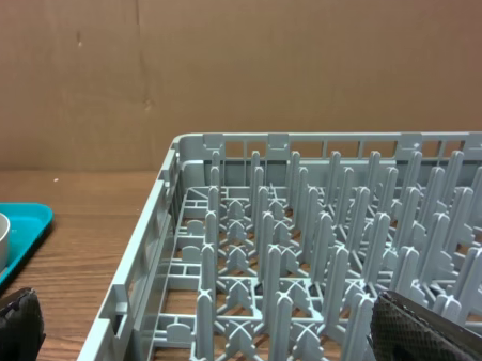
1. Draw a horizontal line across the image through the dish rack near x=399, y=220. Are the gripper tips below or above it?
In the image, the gripper tips are below the dish rack near x=399, y=220.
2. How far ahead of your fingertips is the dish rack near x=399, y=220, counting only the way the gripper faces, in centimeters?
That'd be 27.1 centimeters.
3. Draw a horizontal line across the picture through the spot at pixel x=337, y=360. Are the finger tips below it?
No.
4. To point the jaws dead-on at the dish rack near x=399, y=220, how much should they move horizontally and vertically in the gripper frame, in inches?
You'd move 8.7 inches to the right and 5.3 inches down.
